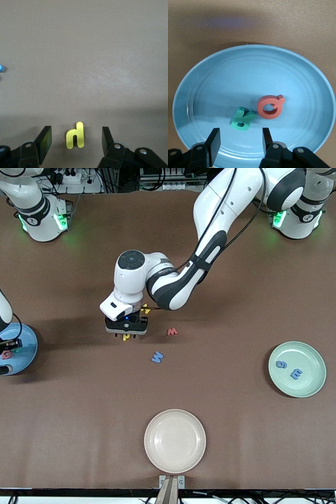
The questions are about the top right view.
**Question:** Sideways distance, fingertips to the blue plate at column 242, row 80? (in millimetres) Roughly is fine. Reply in plain English.
**Answer:** Best guess: 2 mm right.

**Question:** Along the viewing direction, how far away is the blue plate at column 242, row 80? (in millimetres) Roughly is fine. Reply in plain English.
**Answer:** That's 164 mm.

